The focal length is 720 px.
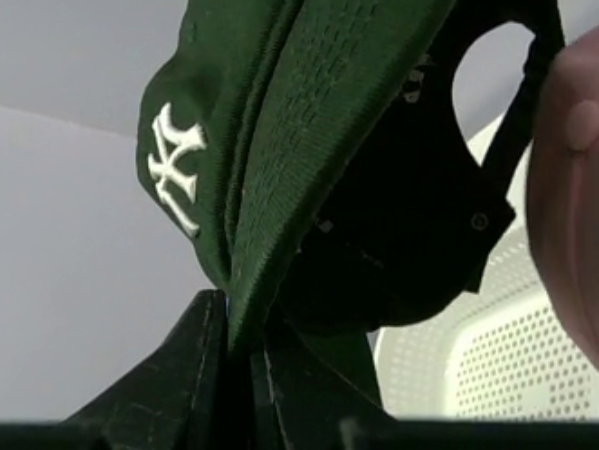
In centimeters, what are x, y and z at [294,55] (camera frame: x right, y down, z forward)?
(-0.1, -3.1, 13.0)

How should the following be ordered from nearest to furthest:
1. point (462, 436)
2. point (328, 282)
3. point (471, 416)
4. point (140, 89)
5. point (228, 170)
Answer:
1. point (462, 436)
2. point (228, 170)
3. point (328, 282)
4. point (471, 416)
5. point (140, 89)

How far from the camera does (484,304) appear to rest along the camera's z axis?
0.762 meters

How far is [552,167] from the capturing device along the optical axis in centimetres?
22.4

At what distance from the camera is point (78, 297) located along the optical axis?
92.8 cm

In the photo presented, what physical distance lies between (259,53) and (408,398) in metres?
0.726

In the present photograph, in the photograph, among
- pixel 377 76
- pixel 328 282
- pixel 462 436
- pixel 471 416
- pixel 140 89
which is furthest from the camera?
pixel 140 89

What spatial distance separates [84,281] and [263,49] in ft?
2.815

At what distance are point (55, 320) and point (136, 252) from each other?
145 millimetres

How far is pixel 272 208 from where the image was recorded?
4.62 inches

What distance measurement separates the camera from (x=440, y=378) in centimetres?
82.4

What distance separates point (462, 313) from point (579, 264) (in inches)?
23.12

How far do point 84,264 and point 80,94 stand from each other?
0.230 metres

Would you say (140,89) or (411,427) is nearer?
(411,427)

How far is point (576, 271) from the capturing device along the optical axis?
0.729 feet

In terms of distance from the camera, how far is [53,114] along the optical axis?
0.986 meters

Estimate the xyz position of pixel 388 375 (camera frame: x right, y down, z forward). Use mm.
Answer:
(98, 168, 815)

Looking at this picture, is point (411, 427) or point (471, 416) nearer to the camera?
point (411, 427)

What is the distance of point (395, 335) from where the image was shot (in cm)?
82.8

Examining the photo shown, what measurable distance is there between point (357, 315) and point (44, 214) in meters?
0.847

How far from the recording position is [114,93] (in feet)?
3.046

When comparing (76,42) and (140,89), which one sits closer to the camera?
(76,42)

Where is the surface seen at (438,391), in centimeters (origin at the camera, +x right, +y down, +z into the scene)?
(15.5, 18.6, 82.0)
